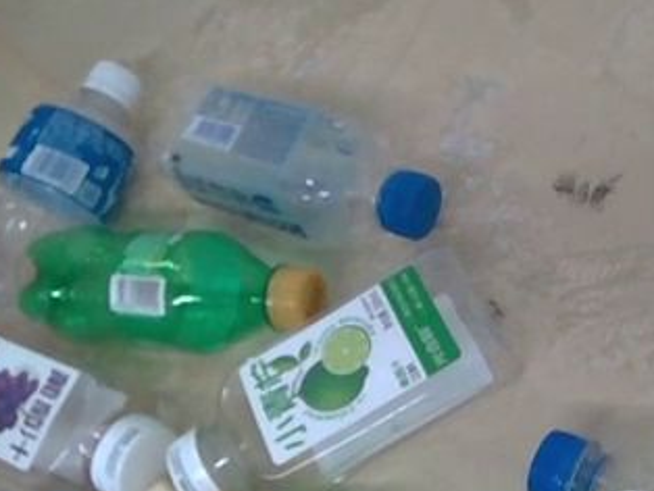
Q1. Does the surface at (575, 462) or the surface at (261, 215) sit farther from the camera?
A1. the surface at (261, 215)

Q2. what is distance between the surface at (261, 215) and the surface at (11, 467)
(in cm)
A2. around 17.0 cm

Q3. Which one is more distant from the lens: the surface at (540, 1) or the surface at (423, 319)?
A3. the surface at (540, 1)

